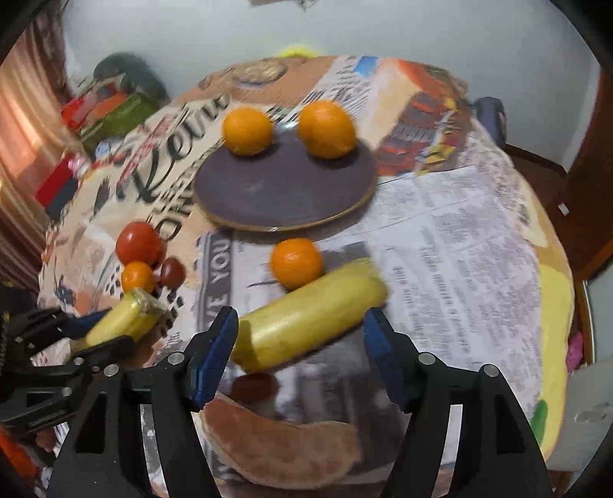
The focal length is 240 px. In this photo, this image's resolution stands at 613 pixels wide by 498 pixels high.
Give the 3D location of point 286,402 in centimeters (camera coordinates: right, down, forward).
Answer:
(-0.9, 9.5, 12.9)

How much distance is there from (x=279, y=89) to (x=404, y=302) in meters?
0.45

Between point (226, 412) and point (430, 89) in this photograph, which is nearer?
point (226, 412)

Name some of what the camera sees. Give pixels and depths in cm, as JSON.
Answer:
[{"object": "newspaper-print cloth", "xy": [459, 249], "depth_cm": 16.9}]

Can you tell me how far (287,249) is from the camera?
0.512 feet

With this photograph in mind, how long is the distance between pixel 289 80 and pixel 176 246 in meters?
0.42

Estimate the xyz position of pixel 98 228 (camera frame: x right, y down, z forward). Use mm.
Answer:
(-271, -33, 232)

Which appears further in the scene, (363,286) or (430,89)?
(430,89)

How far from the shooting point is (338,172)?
0.758 feet

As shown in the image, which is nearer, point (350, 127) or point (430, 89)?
point (350, 127)

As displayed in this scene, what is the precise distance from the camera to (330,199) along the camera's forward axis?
207 mm

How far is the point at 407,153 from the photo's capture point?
0.779 feet

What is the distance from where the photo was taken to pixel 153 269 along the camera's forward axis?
0.20 meters

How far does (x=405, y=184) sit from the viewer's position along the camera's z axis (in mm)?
211

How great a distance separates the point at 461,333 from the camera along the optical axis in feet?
0.44

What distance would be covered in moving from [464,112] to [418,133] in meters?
0.17

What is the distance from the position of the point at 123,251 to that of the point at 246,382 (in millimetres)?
160

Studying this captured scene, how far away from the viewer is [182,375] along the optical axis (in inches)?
2.76
